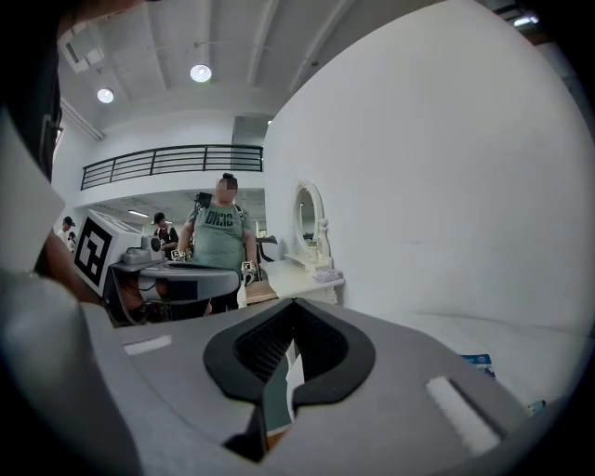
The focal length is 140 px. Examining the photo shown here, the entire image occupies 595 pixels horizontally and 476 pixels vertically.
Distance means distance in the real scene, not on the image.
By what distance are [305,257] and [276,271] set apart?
300 millimetres

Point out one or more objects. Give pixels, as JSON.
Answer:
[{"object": "green shirt", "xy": [220, 243]}]

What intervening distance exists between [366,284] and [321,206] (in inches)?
25.92

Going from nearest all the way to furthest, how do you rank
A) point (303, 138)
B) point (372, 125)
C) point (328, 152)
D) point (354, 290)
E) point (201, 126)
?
1. point (372, 125)
2. point (354, 290)
3. point (328, 152)
4. point (303, 138)
5. point (201, 126)

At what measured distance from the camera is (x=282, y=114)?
1.936 m

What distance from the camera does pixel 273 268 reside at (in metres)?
1.401

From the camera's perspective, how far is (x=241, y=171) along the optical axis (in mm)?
3267

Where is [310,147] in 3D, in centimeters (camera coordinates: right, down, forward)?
(11.1, -82.8, 121.9)

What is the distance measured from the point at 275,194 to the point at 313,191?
1.412 metres

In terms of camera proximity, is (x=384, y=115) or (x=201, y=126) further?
(x=201, y=126)

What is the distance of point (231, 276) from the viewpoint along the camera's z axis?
0.457 feet

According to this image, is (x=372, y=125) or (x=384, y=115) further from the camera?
(x=372, y=125)

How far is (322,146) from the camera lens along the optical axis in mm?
1046

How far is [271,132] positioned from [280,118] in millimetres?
659

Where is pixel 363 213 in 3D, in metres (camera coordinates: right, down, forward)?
(0.362, -0.116, 0.744)

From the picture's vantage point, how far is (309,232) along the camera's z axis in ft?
4.814

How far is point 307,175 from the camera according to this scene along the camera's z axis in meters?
1.311

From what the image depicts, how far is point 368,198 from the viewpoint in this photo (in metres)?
0.700
